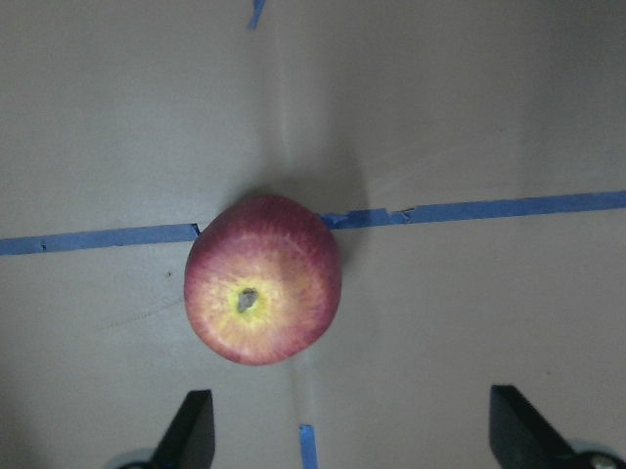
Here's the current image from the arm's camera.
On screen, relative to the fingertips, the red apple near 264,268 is higher.
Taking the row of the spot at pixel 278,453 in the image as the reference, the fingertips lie above it.
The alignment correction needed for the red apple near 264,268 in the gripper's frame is 0.033 meters left and 0.040 meters up.
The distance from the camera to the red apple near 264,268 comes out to 0.188 meters.
